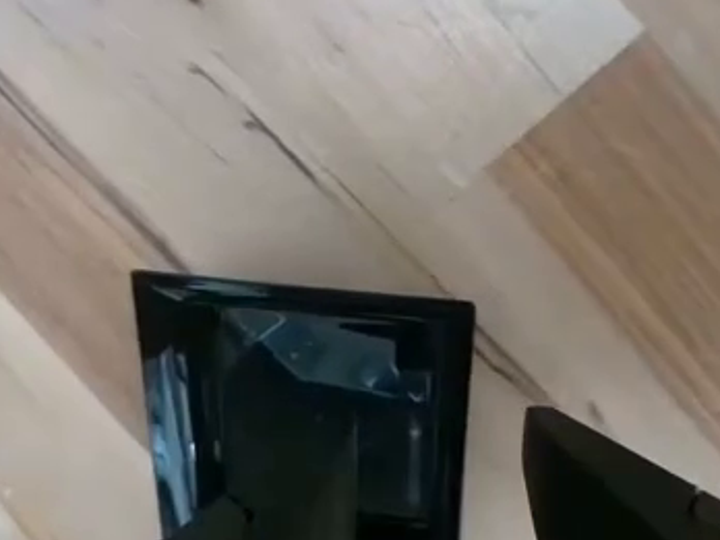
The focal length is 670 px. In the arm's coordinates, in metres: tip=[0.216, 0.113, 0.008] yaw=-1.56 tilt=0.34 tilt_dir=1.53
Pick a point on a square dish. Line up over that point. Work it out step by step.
Square dish: at (414, 348)
Where the gripper would land: (475, 381)
Error right in the picture ≈ -0.012 m
Error up in the picture ≈ 0.005 m
Picture right, in the arm's axes = (cos(yaw), sin(yaw)) = (cos(-1.56), sin(-1.56)) = (0.011, -1.000)
Picture up, in the arm's axes = (-sin(yaw), cos(yaw)) = (1.000, 0.011)
Move = error right × picture right + error up × picture up = -0.012 × (0.011, -1.000) + 0.005 × (1.000, 0.011) = (0.005, 0.012) m
Target = tip + move = (0.216, 0.113) + (0.005, 0.012) = (0.221, 0.125) m
Length of the move = √(0.005² + 0.012²) = 0.013 m
Lined up before the move (within 0.02 m)? 0.013 < 0.02, so yes
